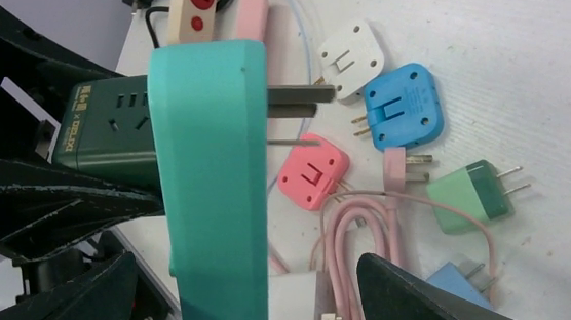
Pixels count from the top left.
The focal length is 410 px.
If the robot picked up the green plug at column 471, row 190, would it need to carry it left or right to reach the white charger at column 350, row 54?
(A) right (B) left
B

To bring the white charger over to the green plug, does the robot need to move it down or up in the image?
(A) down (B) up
A

